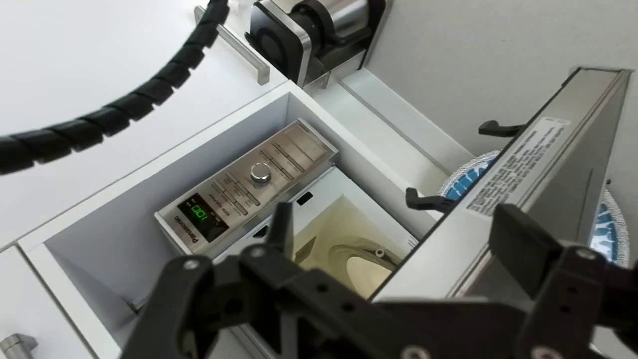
Operator: Given point [109, 179] and point [188, 114], return the one closer to the camera.
Robot: point [109, 179]
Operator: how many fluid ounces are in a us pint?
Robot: there are 16 fluid ounces in a us pint.
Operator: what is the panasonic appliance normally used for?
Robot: it's a microwave, normally used for heating up food.
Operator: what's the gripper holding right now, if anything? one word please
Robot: nothing
Operator: What depth does the camera see point [527, 221] at?
Robot: 0.143 meters
Operator: 1.2 meters: is point [507, 100] farther than that from the camera?
Robot: no
Operator: Which is farther out, point [502, 222] or the spot near [369, 272]?
Robot: the spot near [369, 272]
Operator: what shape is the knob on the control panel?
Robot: the knob is round.
